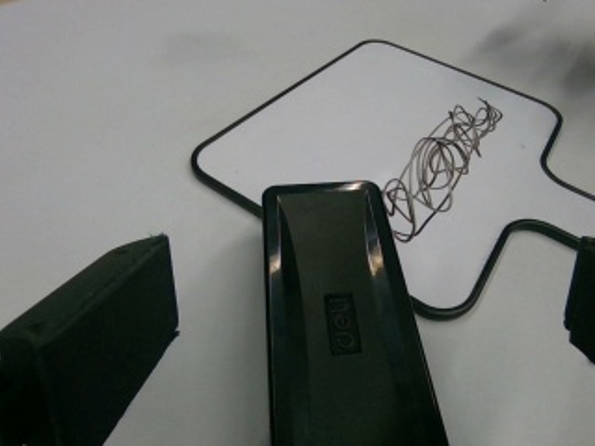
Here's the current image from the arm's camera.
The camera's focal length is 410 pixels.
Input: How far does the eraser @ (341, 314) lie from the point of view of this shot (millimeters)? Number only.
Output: 134
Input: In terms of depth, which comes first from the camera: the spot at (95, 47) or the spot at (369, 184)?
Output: spot at (369, 184)
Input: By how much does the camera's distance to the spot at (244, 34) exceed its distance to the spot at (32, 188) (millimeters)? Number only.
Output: 120
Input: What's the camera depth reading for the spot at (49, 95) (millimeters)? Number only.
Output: 265
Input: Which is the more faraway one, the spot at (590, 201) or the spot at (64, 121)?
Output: spot at (64, 121)
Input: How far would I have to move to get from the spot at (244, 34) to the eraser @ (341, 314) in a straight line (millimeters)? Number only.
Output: 275
